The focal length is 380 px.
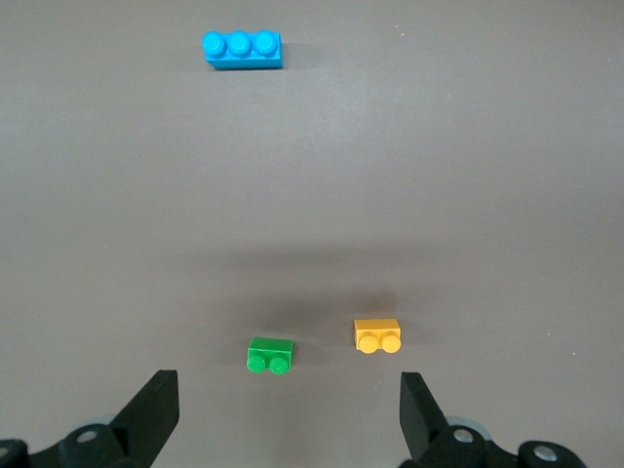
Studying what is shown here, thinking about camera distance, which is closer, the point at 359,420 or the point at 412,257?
the point at 412,257

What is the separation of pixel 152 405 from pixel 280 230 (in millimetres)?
423

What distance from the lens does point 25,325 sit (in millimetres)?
575

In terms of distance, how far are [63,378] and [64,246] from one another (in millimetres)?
216

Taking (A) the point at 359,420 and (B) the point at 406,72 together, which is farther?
(A) the point at 359,420

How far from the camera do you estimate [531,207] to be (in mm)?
534

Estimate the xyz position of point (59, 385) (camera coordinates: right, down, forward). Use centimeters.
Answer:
(-40.5, 23.4, 59.4)

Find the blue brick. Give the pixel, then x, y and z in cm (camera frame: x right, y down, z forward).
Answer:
(243, 47), at (-8.7, -23.1, 45.4)

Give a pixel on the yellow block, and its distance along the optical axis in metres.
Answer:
(377, 335), 0.529 metres

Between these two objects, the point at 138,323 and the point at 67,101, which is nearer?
the point at 67,101

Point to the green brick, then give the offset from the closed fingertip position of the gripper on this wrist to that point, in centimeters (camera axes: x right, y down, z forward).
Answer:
(270,356), offset (-5.3, 10.5, 37.0)

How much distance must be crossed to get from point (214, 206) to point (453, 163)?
342mm

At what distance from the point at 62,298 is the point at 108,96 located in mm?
308

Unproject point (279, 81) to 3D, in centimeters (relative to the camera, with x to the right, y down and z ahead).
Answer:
(-4.8, -21.1, 50.7)

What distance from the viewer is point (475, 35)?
0.493 metres

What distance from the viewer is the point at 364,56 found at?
0.500 meters

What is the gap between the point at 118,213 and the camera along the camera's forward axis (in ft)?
1.778

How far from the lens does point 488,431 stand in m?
0.600

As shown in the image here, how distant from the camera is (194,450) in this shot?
2.016 feet

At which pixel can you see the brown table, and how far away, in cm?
[488, 175], 52.6 cm

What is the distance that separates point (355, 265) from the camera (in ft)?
1.814
